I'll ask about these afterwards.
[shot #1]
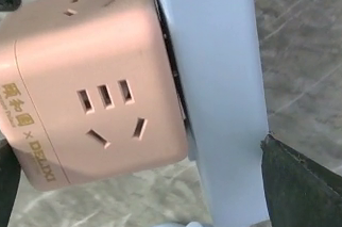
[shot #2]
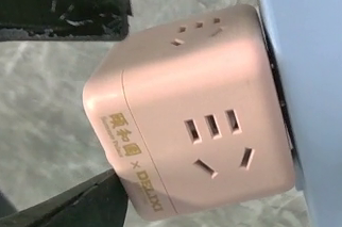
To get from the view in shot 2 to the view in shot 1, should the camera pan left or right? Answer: right
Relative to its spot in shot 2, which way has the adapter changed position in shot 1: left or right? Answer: left
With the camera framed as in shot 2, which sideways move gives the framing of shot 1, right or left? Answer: right
